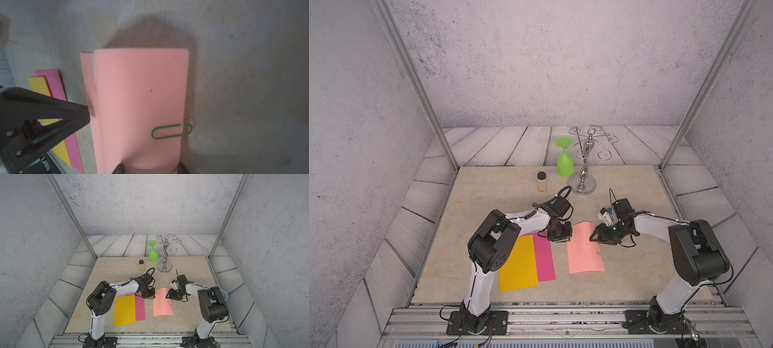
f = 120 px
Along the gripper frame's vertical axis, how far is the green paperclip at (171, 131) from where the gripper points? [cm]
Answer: Roughly 3.6 cm up.
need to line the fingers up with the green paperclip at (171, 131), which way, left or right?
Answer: Right for the green paperclip at (171, 131).
